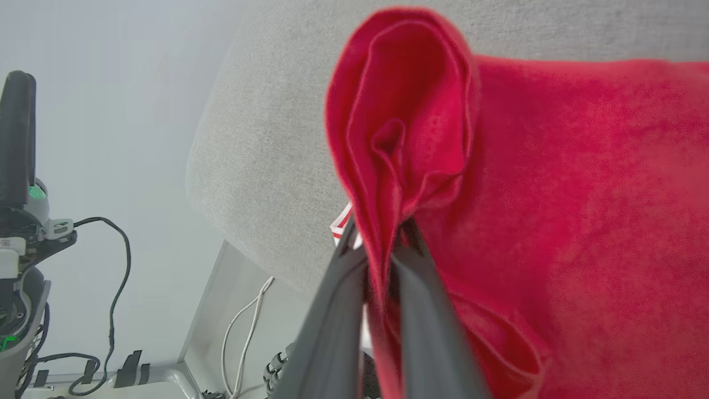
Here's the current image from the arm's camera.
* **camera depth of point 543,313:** 128 millimetres.
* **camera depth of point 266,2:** 488 millimetres.
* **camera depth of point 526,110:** 143 millimetres.
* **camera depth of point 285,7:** 424 millimetres.
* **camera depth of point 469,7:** 205 millimetres.
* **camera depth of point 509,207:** 143 millimetres.
